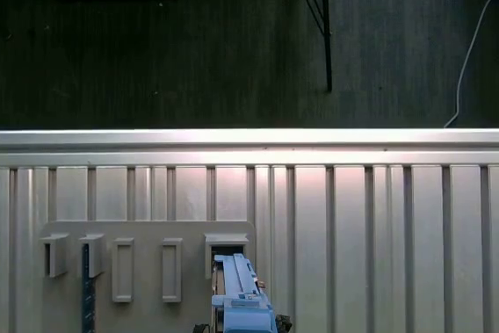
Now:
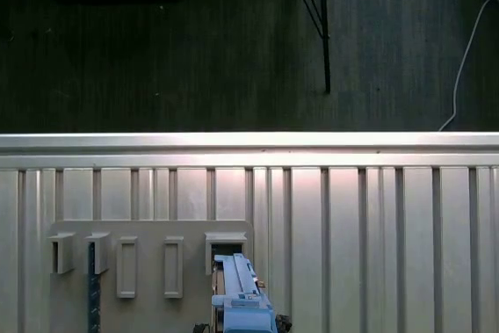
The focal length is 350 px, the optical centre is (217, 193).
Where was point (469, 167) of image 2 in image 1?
[480, 165]
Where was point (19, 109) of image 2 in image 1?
[17, 108]
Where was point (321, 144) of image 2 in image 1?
[325, 141]
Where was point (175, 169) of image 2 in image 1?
[173, 167]
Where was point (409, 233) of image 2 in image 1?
[418, 234]
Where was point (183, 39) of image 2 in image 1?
[182, 38]
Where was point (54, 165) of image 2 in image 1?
[47, 163]
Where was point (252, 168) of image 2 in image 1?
[254, 166]
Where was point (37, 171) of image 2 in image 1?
[29, 170]
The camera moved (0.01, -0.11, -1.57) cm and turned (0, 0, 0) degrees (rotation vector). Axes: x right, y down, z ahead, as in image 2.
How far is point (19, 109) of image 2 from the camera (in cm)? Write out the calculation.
Same point in image 1: (17, 108)
Lens distortion: small
Corrected for the turn = (17, 108) rotated by (0, 0, 0) degrees = (17, 108)
Parallax in x = 17 − 19 = -2 px, too small to triangulate
Depth ≈ 117.9 cm
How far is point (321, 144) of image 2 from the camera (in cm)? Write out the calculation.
Same point in image 1: (325, 141)
Lens distortion: small
Corrected for the turn = (325, 141) rotated by (0, 0, 0) degrees = (325, 141)
Parallax in x = 325 − 321 = 4 px, too small to triangulate
Depth ≈ 36.4 cm
